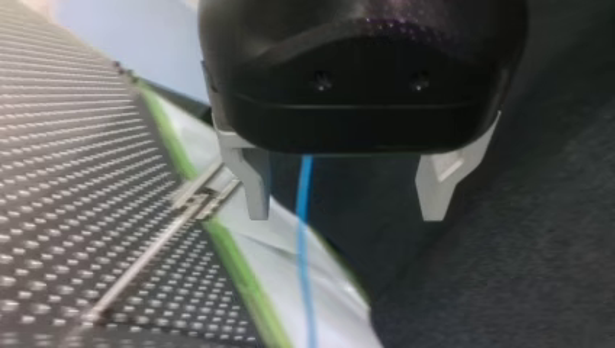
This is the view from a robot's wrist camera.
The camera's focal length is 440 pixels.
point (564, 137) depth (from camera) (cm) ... 70.6
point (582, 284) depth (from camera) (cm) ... 63.2
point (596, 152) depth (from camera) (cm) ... 67.4
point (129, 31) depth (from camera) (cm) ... 97.4
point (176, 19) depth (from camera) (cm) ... 118.5
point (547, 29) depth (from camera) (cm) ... 80.8
